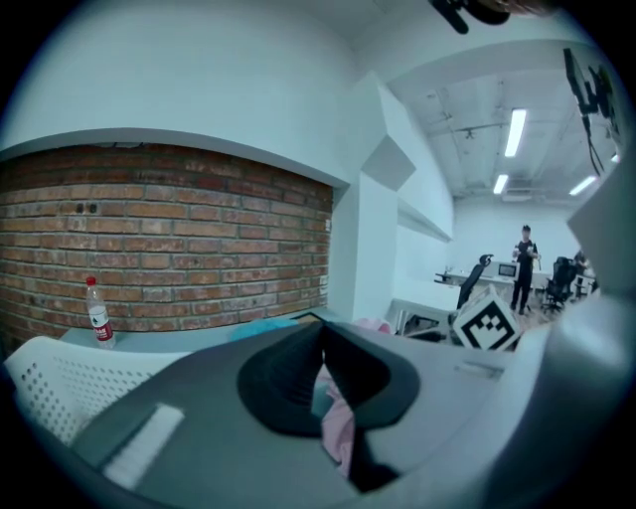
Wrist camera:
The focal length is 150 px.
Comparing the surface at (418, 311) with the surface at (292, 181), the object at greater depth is the surface at (418, 311).
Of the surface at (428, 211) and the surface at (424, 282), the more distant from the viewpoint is the surface at (428, 211).
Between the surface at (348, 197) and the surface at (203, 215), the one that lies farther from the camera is the surface at (348, 197).
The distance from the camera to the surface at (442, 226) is 230.0 cm.
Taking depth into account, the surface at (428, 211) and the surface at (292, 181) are 178.6 cm apart.
